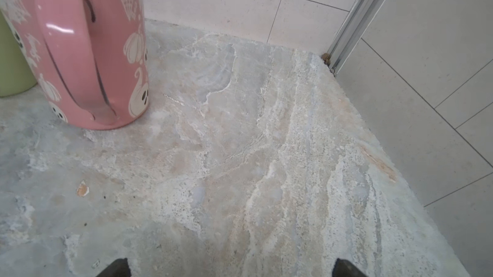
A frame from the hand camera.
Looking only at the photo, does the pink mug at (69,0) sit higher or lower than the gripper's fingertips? higher
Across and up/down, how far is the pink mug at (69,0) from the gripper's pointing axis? 3.0 in to the left / 4.1 in up
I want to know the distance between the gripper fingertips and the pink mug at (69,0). 5.6 in
